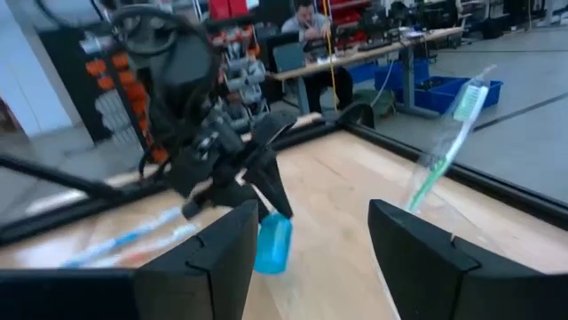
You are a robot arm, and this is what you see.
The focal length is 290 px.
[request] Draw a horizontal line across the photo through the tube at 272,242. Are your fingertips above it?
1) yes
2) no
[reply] 1
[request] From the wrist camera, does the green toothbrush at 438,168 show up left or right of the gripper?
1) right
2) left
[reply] 1
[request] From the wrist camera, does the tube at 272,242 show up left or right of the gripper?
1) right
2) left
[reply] 2
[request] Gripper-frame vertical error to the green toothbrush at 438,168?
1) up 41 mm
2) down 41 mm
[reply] 2
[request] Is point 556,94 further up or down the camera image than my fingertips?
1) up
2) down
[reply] 1
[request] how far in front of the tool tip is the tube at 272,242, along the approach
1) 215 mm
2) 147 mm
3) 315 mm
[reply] 2
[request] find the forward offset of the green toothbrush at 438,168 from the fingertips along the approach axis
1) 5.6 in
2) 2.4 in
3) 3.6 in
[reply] 1
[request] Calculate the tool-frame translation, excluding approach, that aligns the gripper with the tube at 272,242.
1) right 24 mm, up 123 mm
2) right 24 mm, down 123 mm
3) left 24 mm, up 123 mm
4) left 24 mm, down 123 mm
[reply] 4
